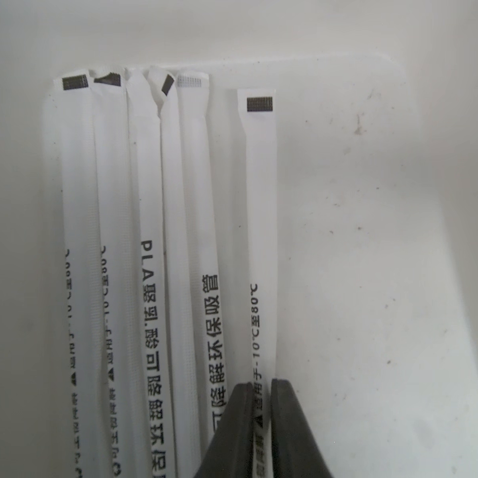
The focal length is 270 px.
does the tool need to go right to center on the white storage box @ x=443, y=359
Yep.
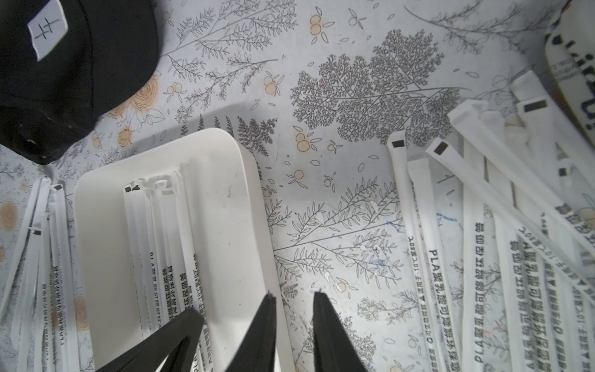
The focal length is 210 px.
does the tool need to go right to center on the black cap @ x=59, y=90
Nope.
